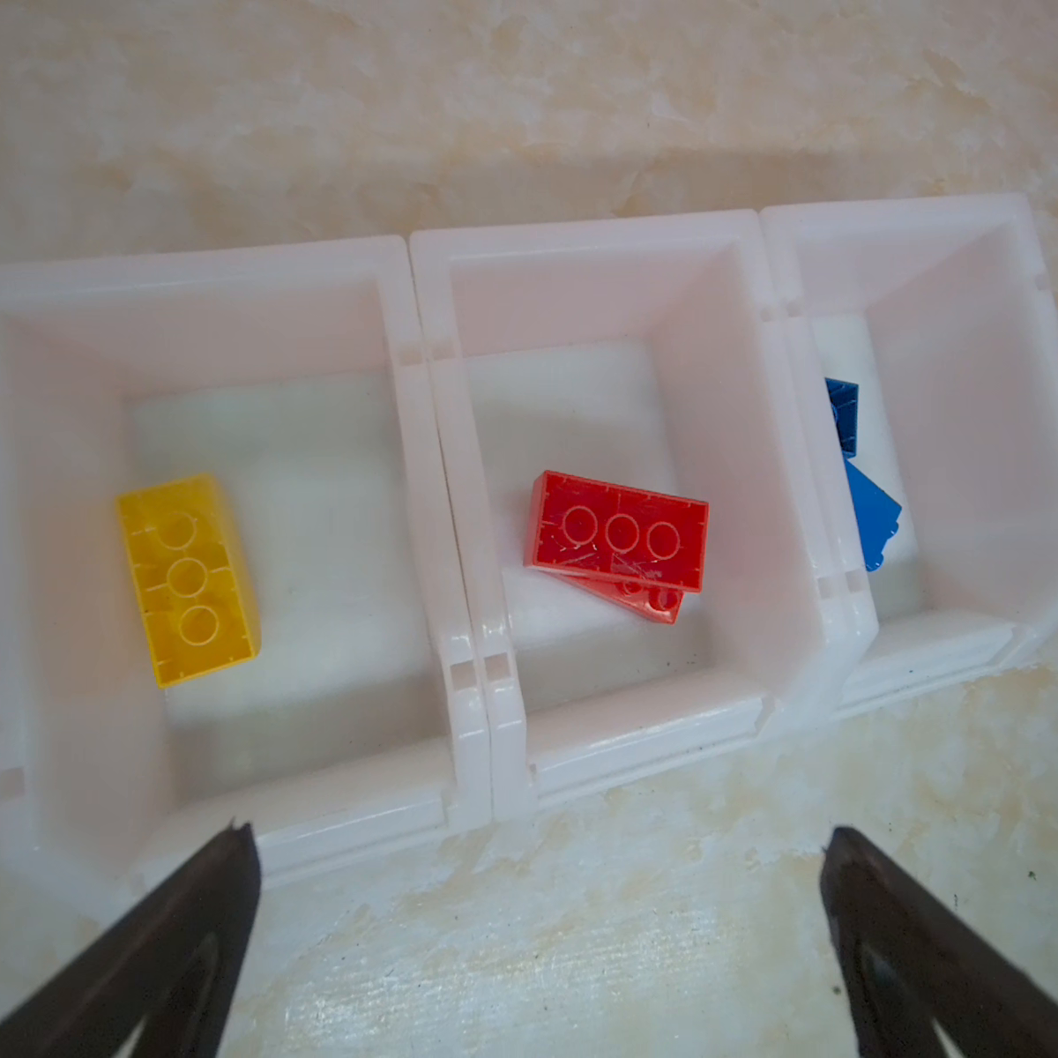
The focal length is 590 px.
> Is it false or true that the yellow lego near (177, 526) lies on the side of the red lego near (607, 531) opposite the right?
true
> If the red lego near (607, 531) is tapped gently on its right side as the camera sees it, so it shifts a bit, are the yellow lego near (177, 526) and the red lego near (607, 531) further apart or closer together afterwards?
closer together
